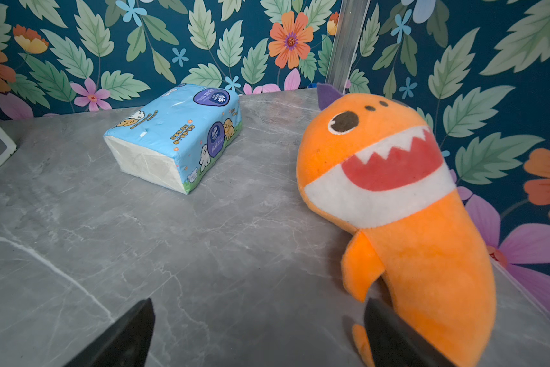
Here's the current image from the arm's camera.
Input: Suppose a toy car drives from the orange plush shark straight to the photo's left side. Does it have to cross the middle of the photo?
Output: Yes
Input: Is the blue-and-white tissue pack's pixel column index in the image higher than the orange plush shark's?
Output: No
